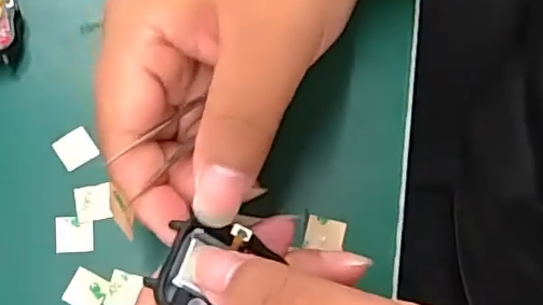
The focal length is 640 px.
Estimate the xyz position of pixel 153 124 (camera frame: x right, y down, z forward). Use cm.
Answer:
(-3.9, -0.9, 21.2)

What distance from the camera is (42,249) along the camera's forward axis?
0.839 feet

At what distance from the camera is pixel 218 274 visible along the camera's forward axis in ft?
0.655

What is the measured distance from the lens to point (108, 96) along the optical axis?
0.206 metres

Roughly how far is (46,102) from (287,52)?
4.90 inches

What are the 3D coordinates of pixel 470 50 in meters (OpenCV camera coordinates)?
(0.137, -0.071, 0.485)

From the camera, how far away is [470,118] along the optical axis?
0.424 m

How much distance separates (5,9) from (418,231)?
271 millimetres

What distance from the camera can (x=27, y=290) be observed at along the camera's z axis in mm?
250

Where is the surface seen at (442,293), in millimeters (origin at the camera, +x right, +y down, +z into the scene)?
(98, 83, 385)

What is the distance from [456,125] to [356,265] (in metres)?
0.250

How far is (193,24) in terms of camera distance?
0.677 ft

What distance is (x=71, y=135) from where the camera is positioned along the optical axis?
10.72 inches

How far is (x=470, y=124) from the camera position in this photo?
418mm

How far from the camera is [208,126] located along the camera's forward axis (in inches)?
7.92
